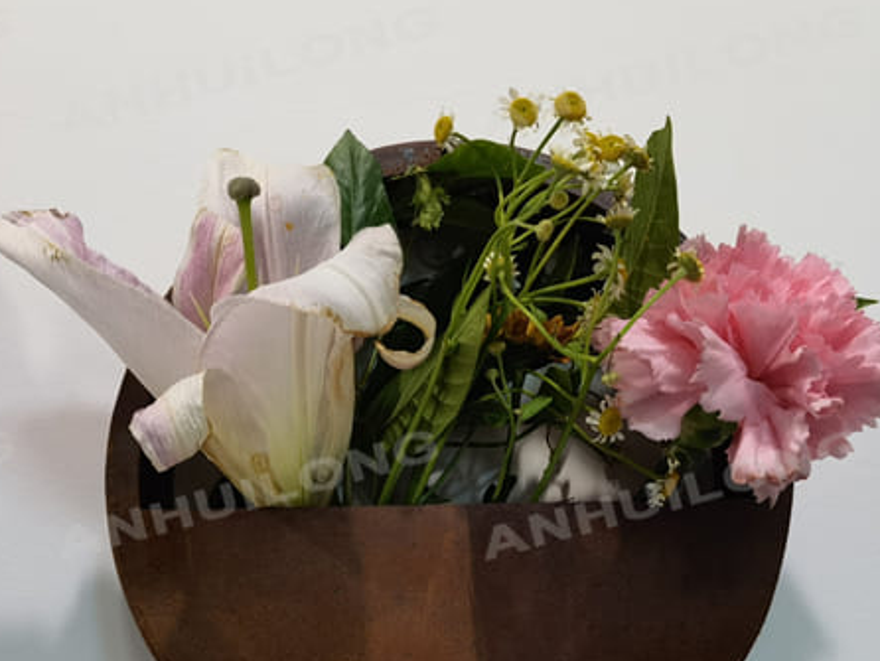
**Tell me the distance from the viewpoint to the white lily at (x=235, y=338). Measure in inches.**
14.4 inches

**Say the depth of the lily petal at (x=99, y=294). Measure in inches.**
14.6 inches

